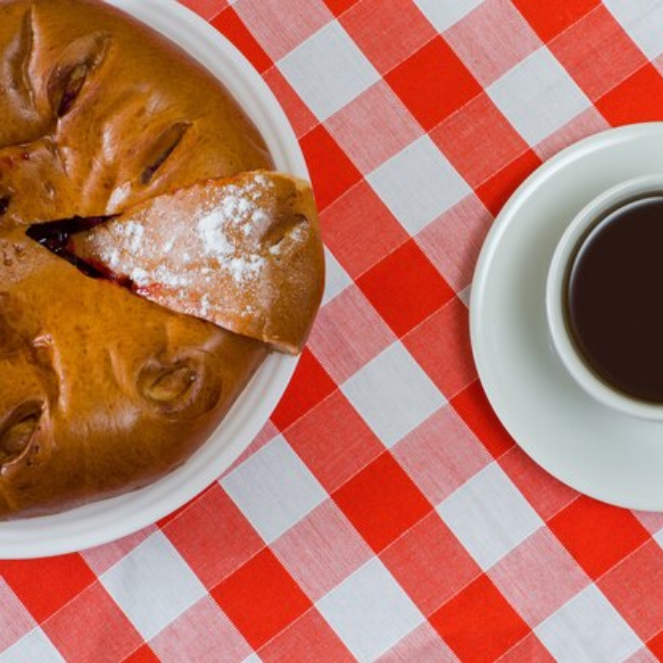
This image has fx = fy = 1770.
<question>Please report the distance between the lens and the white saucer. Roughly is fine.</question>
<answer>The white saucer appears at a camera distance of 0.68 m.</answer>
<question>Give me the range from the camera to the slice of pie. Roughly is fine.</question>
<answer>Relative to the camera, the slice of pie sits at a depth of 0.59 m.</answer>
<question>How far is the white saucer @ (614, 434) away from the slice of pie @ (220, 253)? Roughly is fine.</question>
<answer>The slice of pie @ (220, 253) lies at a distance from the white saucer @ (614, 434) of about 0.17 m.</answer>
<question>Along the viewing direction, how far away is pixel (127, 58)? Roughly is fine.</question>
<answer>Pixel (127, 58) appears at a camera distance of 0.59 m.</answer>
